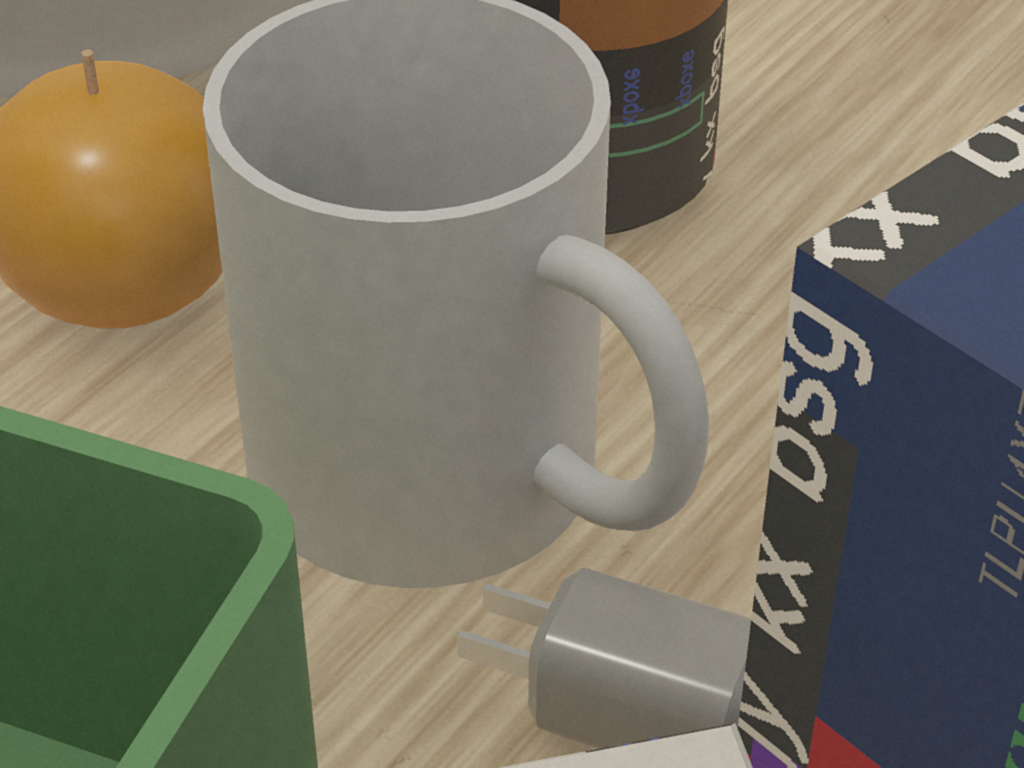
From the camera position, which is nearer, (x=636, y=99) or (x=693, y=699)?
(x=693, y=699)

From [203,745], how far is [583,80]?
158 millimetres

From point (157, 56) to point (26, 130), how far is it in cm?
9.4

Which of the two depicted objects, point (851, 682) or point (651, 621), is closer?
point (851, 682)

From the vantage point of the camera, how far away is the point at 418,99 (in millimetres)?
436

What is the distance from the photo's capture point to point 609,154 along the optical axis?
19.29 inches

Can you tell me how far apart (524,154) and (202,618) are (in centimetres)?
13.1

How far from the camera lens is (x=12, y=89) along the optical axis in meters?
0.53

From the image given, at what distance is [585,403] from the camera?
425mm

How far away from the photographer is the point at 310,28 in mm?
416

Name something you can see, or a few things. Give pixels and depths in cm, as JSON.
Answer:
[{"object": "mug", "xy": [436, 317], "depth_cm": 38.1}]

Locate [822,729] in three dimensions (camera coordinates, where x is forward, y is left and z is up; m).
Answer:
(0.255, -0.038, -0.042)

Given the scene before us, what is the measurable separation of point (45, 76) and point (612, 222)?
0.14 meters

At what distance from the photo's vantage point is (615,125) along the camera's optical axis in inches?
19.07

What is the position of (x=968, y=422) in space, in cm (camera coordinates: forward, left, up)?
(20.8, -4.5, -0.4)

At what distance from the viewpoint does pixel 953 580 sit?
0.22 metres

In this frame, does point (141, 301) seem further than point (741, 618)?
Yes

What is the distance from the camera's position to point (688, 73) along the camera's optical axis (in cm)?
48.5
